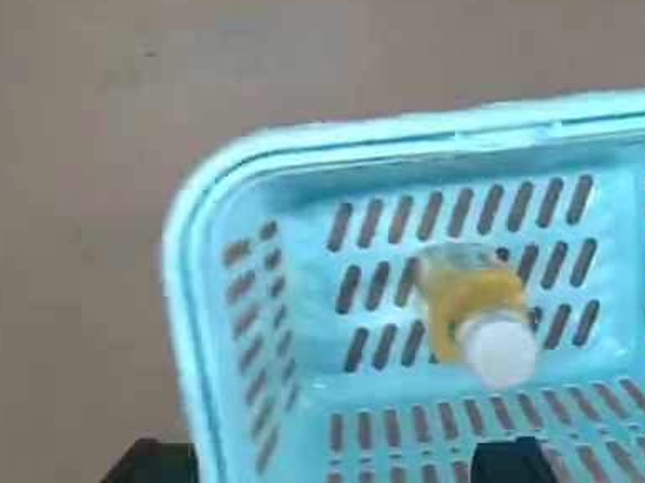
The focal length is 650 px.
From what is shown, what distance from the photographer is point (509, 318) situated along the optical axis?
1.037 ft

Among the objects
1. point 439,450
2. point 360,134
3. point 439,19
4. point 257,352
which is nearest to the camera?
point 360,134

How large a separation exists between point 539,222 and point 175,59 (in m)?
0.28

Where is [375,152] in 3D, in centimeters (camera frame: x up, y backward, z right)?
(3.9, -28.5, 2.4)

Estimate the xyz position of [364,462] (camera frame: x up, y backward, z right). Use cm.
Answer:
(-14.1, -40.8, 2.7)

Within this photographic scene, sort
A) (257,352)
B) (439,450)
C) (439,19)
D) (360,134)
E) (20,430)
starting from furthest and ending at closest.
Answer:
(20,430) > (439,19) > (439,450) > (257,352) > (360,134)

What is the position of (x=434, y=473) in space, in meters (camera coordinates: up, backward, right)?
(-0.142, -0.388, 0.069)

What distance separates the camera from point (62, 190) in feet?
1.57

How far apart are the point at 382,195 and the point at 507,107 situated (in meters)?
0.19

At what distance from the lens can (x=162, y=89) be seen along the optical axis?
0.46 m

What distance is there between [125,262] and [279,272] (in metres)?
0.12

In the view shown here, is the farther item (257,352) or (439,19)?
(439,19)

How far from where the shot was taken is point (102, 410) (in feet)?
1.65

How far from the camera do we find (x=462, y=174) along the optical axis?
1.501 feet

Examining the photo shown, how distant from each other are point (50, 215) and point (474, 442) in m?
0.34

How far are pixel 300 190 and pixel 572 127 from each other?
0.22 metres

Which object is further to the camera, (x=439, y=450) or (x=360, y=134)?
(x=439, y=450)

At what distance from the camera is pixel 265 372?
1.264ft

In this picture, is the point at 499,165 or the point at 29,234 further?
the point at 29,234

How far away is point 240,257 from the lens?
0.35 metres

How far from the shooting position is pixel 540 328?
47.3cm

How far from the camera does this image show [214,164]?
28.8 centimetres

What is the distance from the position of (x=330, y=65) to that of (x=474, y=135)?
0.19 metres
